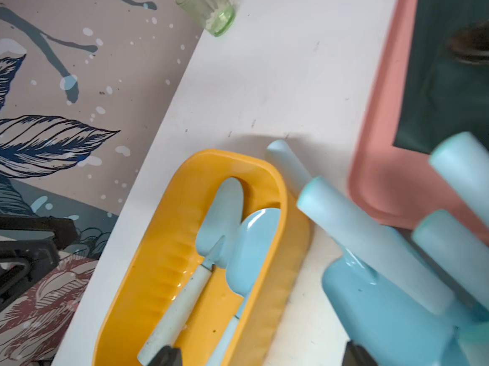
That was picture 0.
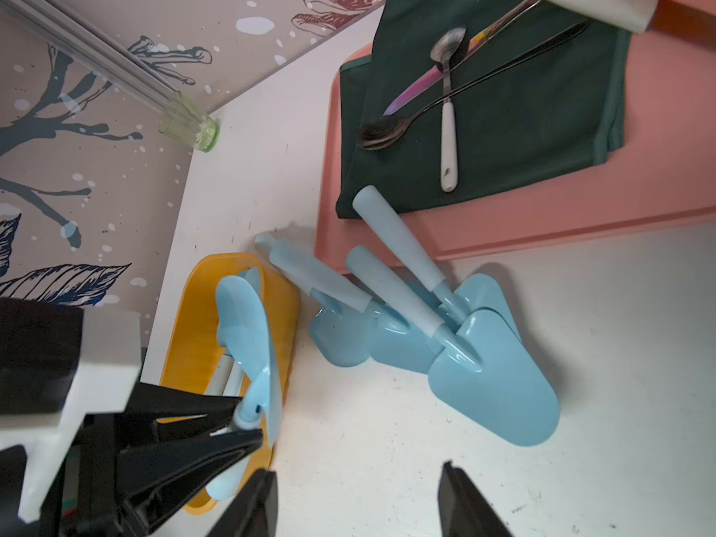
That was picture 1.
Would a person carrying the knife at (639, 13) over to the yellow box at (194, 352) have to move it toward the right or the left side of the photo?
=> left
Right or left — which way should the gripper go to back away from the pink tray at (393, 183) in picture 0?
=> left
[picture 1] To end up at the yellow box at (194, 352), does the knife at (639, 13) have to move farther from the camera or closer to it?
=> farther
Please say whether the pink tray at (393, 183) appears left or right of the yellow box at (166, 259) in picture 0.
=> right
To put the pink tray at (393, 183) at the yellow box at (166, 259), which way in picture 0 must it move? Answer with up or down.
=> down
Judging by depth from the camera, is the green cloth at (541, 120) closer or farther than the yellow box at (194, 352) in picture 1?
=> closer
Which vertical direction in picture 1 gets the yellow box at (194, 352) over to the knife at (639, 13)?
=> up
